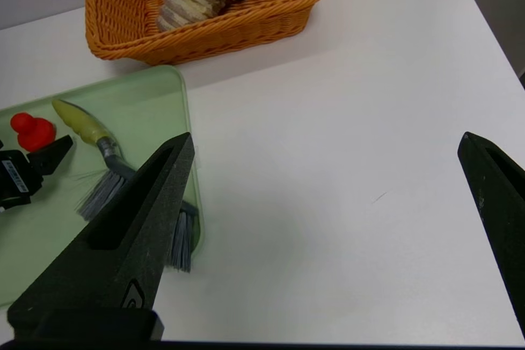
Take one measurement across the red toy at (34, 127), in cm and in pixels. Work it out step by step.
Physical span: about 4.2 cm
Endpoints: (17, 136), (48, 121)
Span in pixels = sqrt((48 - 17)^2 + (136 - 121)^2) = 34 px
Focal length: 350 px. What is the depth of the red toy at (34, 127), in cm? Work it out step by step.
Depth = focal length * physical span / span in pixels = 350 * 4.2 / 34 = 43.2 cm
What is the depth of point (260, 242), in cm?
38.6
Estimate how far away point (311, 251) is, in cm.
37.6
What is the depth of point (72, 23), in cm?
54.1
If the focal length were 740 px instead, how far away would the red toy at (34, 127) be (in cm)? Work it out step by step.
Depth = focal length * physical span / span in pixels = 740 * 4.2 / 34 = 91.4 cm
